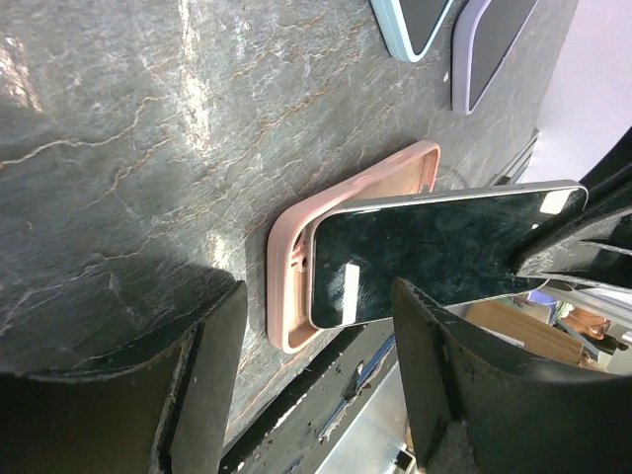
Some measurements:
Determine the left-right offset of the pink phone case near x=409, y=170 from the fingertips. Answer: Right: 5.3 centimeters
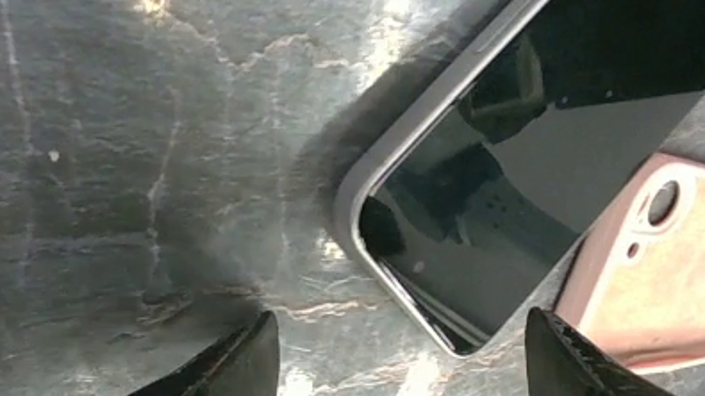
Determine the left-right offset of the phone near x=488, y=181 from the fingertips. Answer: Right: 2.0 centimeters
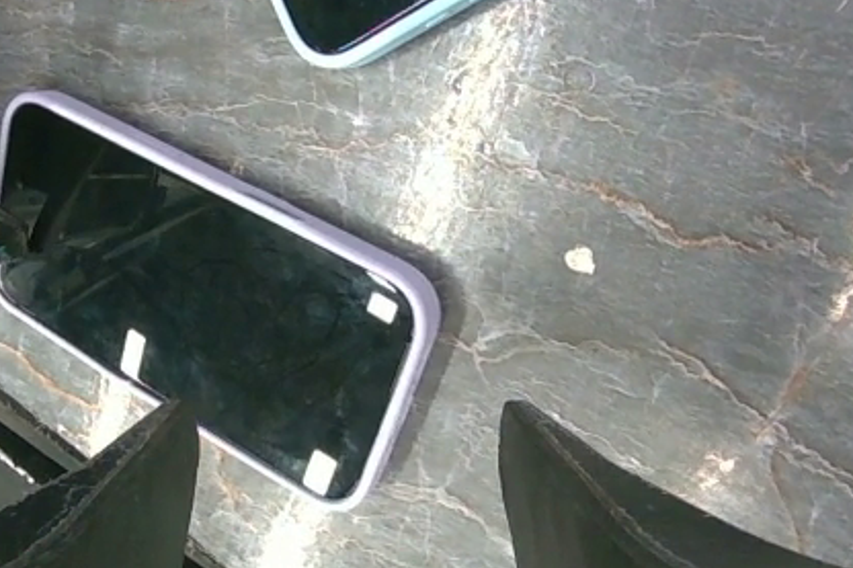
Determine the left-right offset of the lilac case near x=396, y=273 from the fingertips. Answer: Right: 1.2 centimeters
